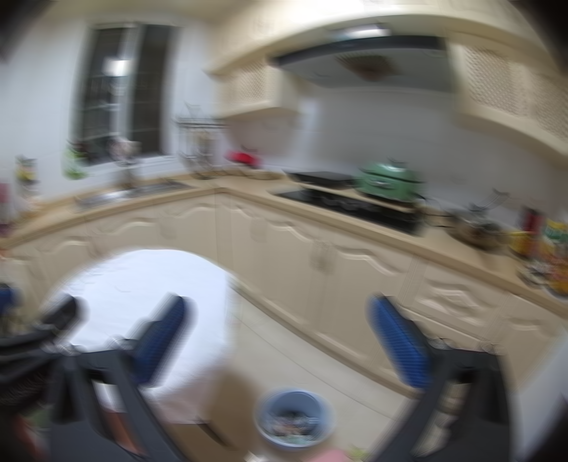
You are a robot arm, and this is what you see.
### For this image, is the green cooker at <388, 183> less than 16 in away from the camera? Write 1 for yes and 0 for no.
0

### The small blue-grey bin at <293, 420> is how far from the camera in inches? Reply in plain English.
Its depth is about 24.2 in.

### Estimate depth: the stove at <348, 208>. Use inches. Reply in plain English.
It's 35.1 in away.

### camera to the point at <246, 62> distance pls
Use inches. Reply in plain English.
48.9 in from the camera.

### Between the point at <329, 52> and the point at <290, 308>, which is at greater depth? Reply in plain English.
The point at <290, 308>, it's more distant.

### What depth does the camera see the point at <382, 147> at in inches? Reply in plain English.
Maybe 42.4 in.

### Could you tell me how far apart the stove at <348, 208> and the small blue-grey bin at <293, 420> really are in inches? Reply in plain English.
I'd say 35.4 in.

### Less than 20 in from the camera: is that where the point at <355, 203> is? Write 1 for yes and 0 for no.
0

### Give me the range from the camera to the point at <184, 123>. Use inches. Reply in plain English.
Roughly 58.9 in from the viewpoint.

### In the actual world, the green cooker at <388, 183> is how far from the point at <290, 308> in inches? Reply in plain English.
It comes to 31.9 in.

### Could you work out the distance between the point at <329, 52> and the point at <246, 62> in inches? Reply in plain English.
Just about 34.6 in.

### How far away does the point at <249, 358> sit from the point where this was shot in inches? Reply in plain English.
Its depth is about 39.9 in.

